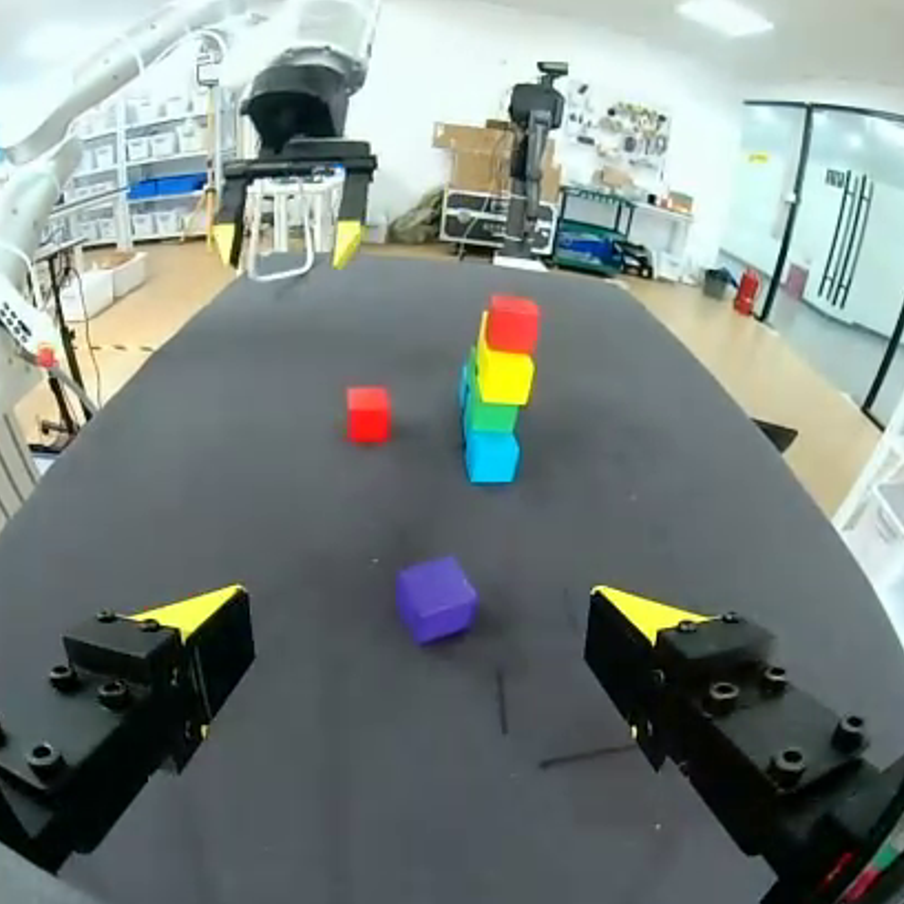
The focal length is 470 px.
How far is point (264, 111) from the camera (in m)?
0.281
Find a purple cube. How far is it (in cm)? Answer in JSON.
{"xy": [434, 591], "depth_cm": 21.3}
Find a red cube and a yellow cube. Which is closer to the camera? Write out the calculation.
Red cube: pixel (370, 407), depth: about 34.1 cm
Yellow cube: pixel (502, 374), depth: about 29.9 cm
Comparison: 29.9 < 34.1
Closer to the camera: yellow cube
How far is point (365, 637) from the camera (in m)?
0.219
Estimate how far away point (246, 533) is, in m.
0.266
